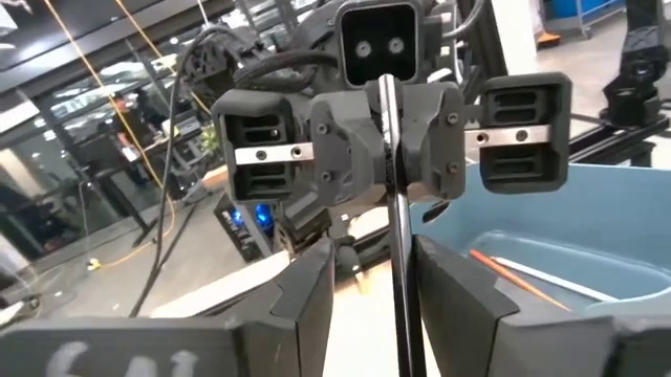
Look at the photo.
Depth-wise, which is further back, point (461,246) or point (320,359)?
point (461,246)
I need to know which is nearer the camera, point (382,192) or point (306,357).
point (306,357)
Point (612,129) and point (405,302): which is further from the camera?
point (612,129)
